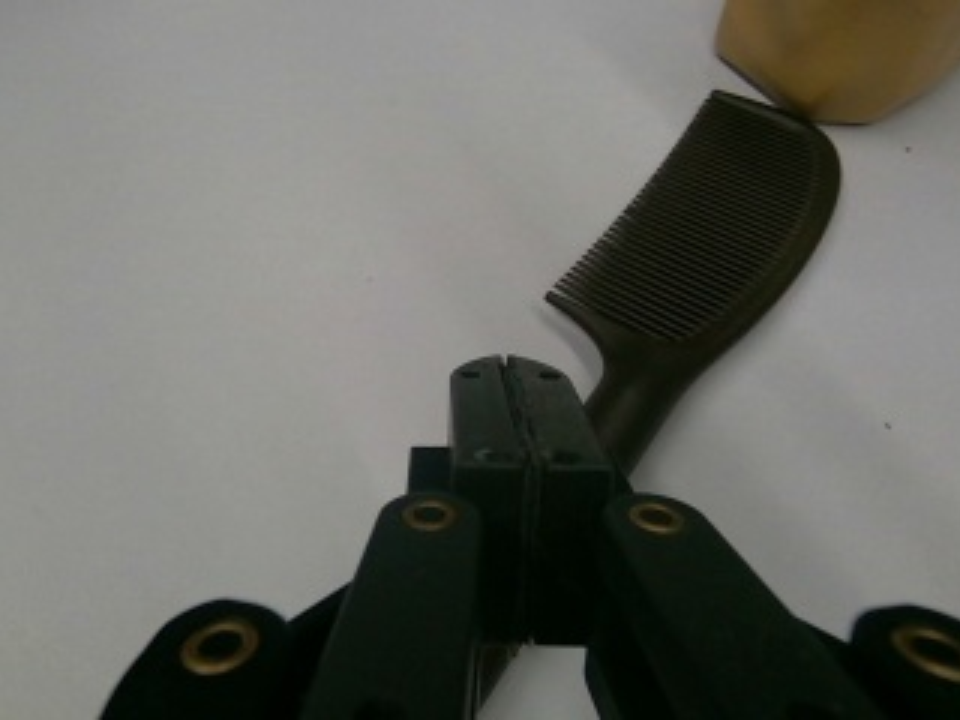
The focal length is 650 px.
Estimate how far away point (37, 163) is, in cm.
22.9
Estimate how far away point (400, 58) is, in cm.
23.8
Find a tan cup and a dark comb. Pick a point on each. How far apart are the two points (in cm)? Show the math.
Tan cup: at (841, 58), depth ≈ 18.9 cm
Dark comb: at (706, 247), depth ≈ 18.7 cm
Gap in the image plane ≈ 6.9 cm
Depth gap = 18.9 - 18.7 = 0.2 cm
Total distance = √(gap in the image plane² + depth gap²) = √(6.9² + 0.2²) = 6.9 cm
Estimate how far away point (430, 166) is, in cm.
21.4
